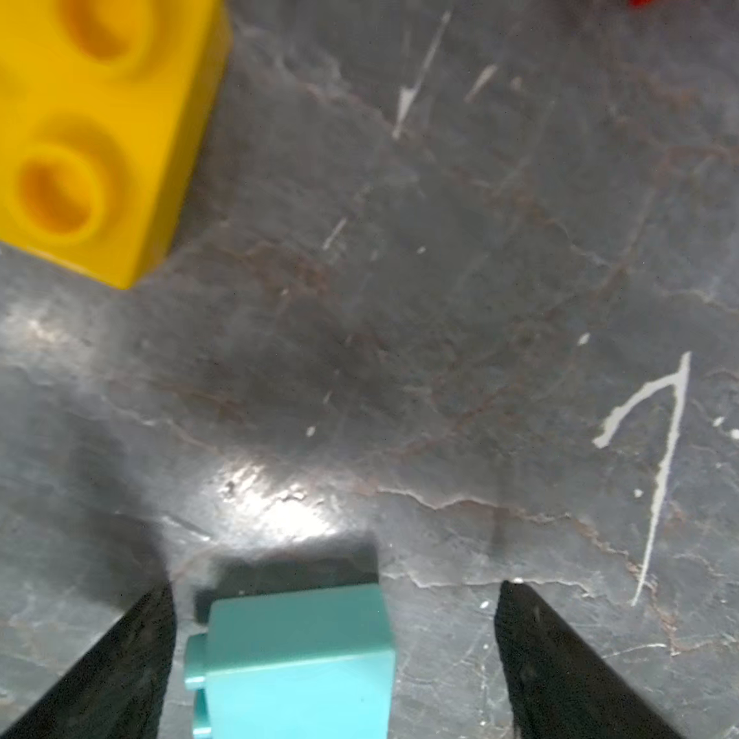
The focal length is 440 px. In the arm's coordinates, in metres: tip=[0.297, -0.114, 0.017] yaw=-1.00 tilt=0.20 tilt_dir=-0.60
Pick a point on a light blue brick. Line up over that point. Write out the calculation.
Light blue brick: at (295, 671)
Going straight down, the gripper lands at: (337, 617)
Offset right in the picture ≈ -0.011 m
Offset up in the picture ≈ 0.000 m
Picture right, in the arm's axes = (cos(yaw), sin(yaw)) = (cos(-1.00), sin(-1.00)) = (0.540, -0.841)
Picture up, in the arm's axes = (-sin(yaw), cos(yaw)) = (0.841, 0.540)
Move = offset right × picture right + offset up × picture up = -0.011 × (0.540, -0.841) + 0.000 × (0.841, 0.540) = (-0.006, 0.009) m
New position = tip + move = (0.297, -0.114) + (-0.006, 0.009) = (0.291, -0.105) m
Length of the move = √((-0.006)² + 0.009²) = 0.011 m
Lined up already (within 0.02 m)? 0.011 < 0.02, so yes
